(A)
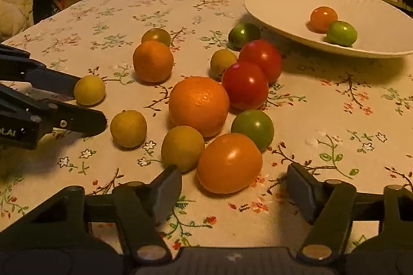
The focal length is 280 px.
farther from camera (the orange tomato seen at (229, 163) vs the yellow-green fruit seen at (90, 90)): The yellow-green fruit.
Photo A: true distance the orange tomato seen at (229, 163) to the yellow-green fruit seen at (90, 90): 0.136m.
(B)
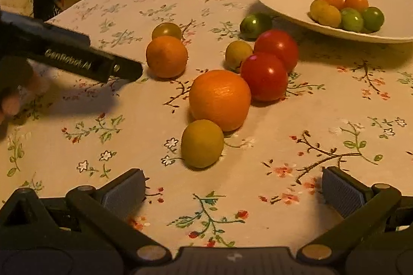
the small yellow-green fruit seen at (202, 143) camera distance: 0.159m.
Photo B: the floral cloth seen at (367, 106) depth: 0.199m.
